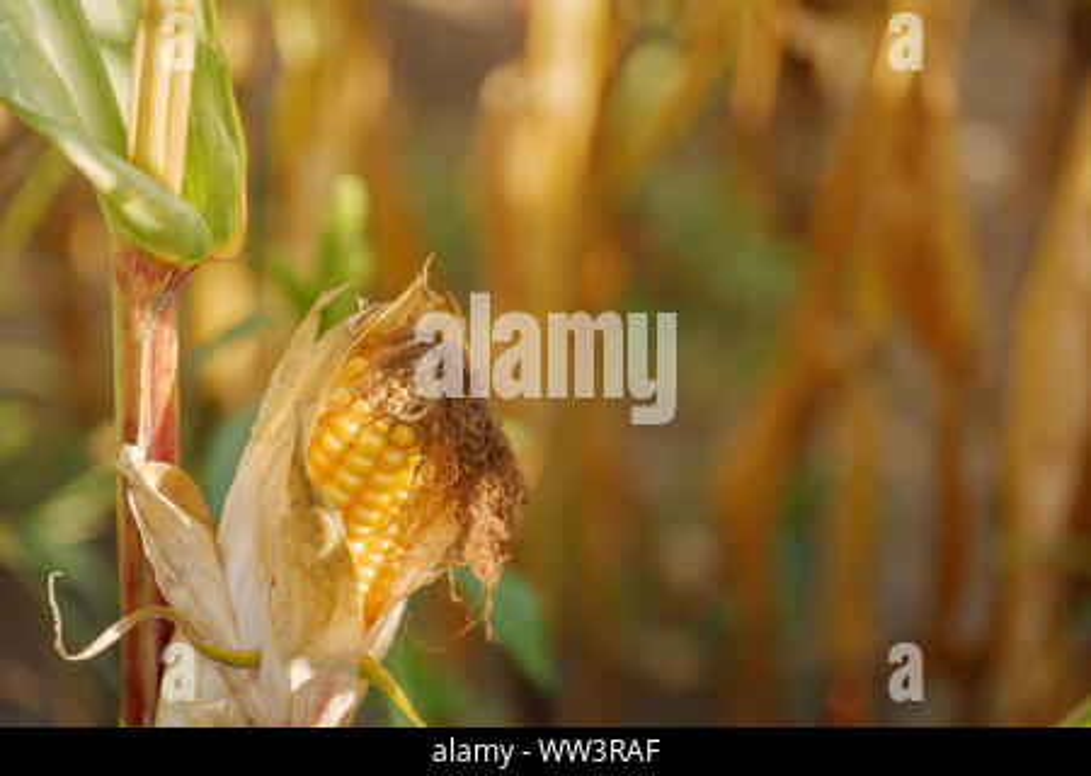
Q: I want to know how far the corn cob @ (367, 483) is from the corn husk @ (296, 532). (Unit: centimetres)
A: Roughly 3.7 cm.
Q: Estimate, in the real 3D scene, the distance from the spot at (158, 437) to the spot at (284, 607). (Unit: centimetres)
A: It's about 7.7 cm.
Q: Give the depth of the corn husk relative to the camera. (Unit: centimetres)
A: Roughly 63.7 cm.
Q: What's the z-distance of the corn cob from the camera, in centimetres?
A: I'd say 66.2 cm.
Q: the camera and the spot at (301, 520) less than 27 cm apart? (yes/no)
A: no
